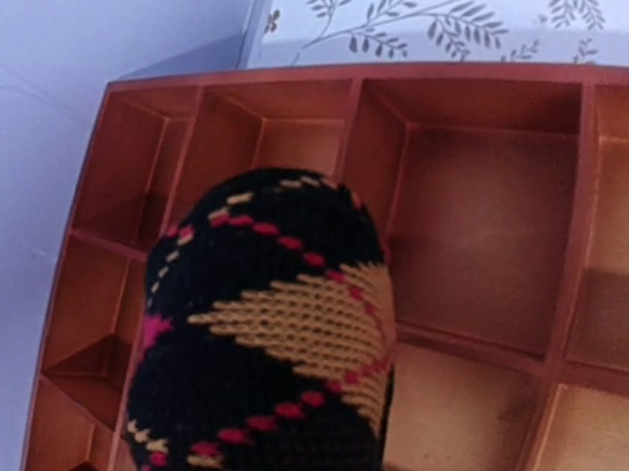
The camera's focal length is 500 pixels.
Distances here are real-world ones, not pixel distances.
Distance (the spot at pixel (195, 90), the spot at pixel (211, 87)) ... 1.7 cm
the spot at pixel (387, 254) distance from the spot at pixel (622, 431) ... 11.8 cm
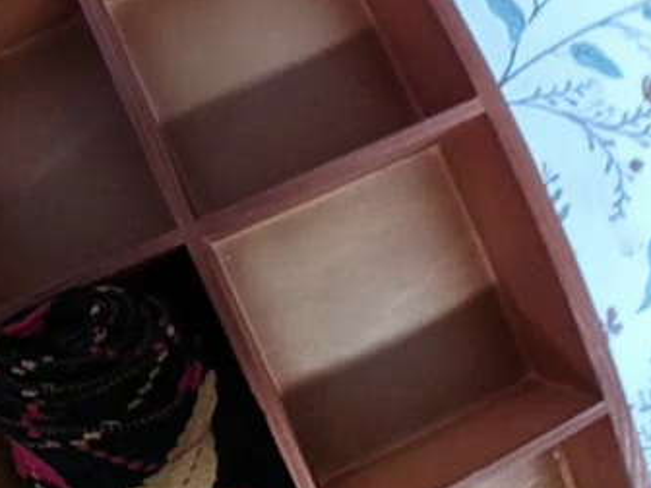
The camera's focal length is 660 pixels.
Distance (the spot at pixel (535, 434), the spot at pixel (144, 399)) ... 10.5 cm
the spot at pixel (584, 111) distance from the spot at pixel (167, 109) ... 14.4 cm
